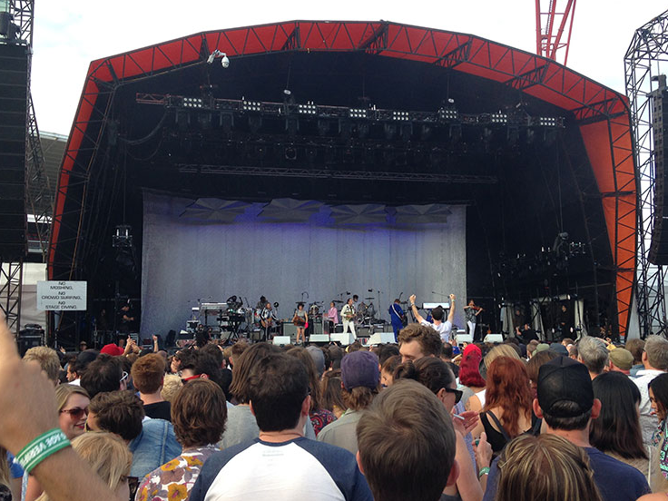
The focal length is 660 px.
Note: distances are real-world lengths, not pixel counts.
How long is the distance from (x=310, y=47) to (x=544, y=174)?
7.66 m

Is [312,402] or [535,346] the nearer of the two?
[312,402]

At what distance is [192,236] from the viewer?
861 inches

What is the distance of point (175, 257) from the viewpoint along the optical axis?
21.4m

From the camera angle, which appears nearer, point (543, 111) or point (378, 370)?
point (378, 370)

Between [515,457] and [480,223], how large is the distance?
2150cm

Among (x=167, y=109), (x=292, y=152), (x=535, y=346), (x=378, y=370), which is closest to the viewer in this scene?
(x=378, y=370)

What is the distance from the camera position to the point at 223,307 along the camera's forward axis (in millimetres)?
20561

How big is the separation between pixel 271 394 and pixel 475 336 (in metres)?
20.3

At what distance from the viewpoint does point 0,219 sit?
1259 cm

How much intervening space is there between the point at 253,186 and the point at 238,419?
18.4 meters

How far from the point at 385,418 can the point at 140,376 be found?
8.19 ft

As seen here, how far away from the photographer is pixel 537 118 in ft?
54.1

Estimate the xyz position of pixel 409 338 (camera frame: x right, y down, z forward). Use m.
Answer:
(0.51, 0.59, 4.39)

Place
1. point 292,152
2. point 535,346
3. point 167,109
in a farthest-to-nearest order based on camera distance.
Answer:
point 292,152
point 167,109
point 535,346

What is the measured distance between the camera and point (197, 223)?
2191 cm

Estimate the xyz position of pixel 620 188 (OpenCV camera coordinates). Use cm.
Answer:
(735, -160, 1678)

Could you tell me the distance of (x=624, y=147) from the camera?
16.5 m

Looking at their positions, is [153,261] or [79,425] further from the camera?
[153,261]

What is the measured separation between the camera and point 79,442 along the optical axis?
2253 mm

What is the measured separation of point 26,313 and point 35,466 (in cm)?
2250

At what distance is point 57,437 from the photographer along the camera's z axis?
102cm

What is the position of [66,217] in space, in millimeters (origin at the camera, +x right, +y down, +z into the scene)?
(-6474, -803, 15907)
